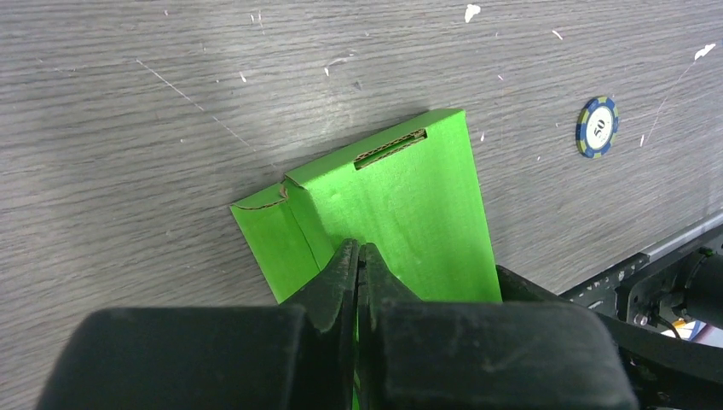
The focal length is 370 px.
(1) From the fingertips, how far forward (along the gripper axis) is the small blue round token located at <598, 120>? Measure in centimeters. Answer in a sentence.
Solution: Looking down the gripper's axis, the fingertips are behind the small blue round token located at <598, 120> by 11.5cm.
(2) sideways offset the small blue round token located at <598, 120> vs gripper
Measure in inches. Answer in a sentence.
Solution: Lining my fingers up with the small blue round token located at <598, 120> takes a sideways move of 6.2in to the right.
